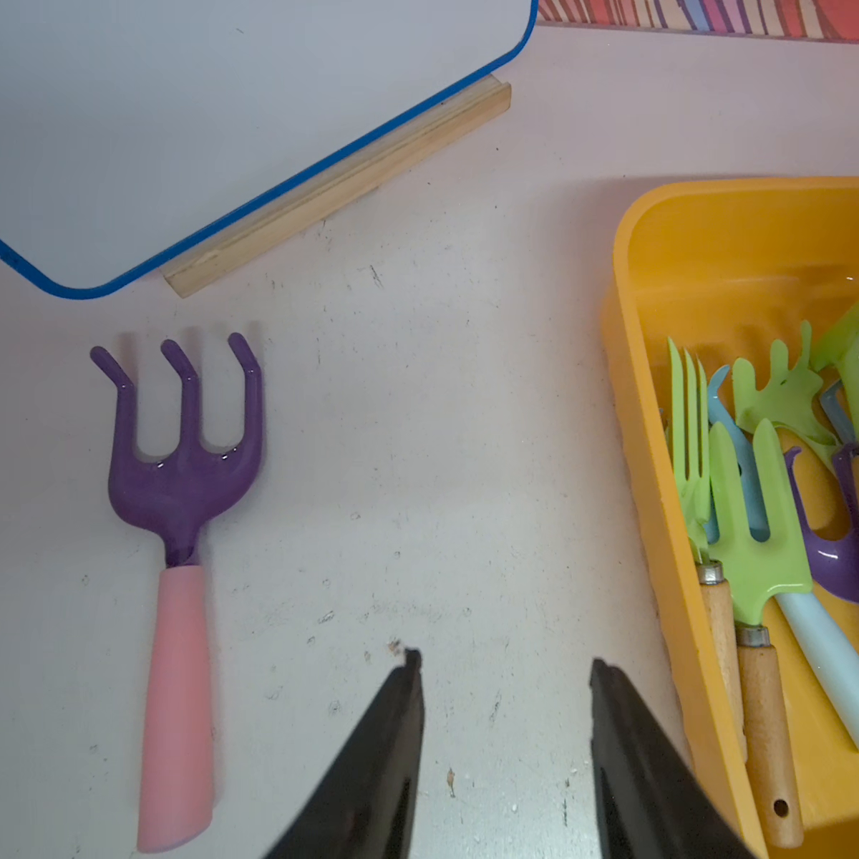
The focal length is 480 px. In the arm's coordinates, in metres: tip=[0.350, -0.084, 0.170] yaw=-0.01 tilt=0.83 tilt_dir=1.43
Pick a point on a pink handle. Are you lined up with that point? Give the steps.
Pink handle: pixel (180, 702)
Spot straight below the gripper: (457, 645)
Offset right in the image ~ -0.118 m
Offset up in the image ~ -0.019 m
Image right, in the arm's axes = (cos(yaw), sin(yaw)) = (cos(-0.01), sin(-0.01)) = (1.000, -0.010)
Image up, in the arm's axes = (-sin(yaw), cos(yaw)) = (0.010, 1.000)
Move = offset right * image right + offset up * image up = -0.118 * (1.000, -0.010) + (-0.019) * (0.010, 1.000) = (-0.118, -0.018) m
New position = tip + move = (0.350, -0.084) + (-0.118, -0.018) = (0.232, -0.102) m
Length of the move = sqrt((-0.118)**2 + (-0.018)**2) = 0.119 m
Lined up (within 0.02 m)? 0.119 >= 0.02, so no
